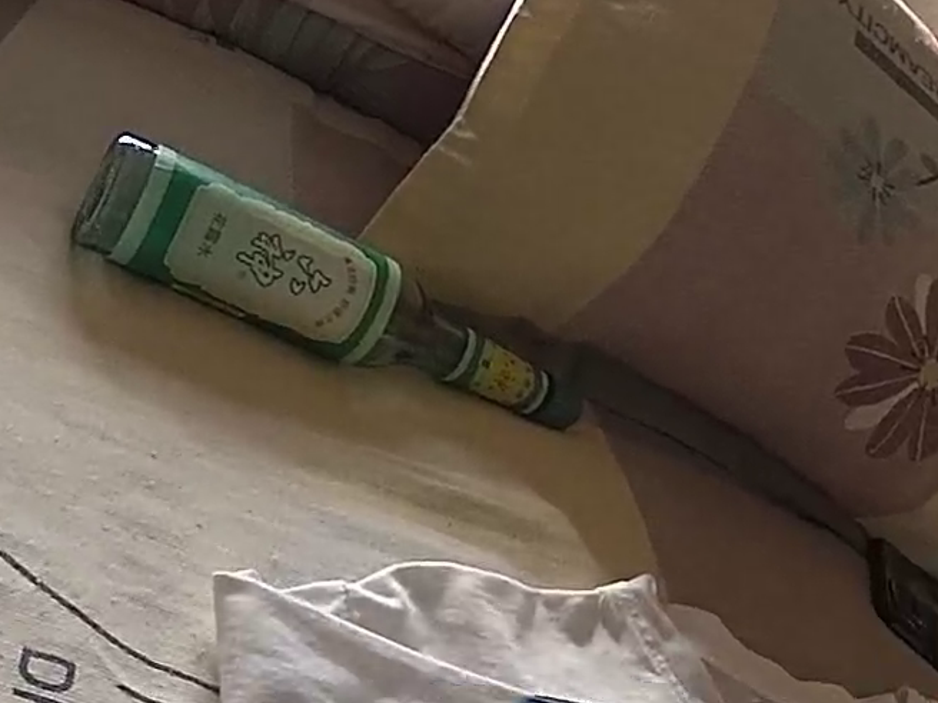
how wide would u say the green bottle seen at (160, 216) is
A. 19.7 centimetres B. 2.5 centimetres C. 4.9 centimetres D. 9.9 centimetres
C

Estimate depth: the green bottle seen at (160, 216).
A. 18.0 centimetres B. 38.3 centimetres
B

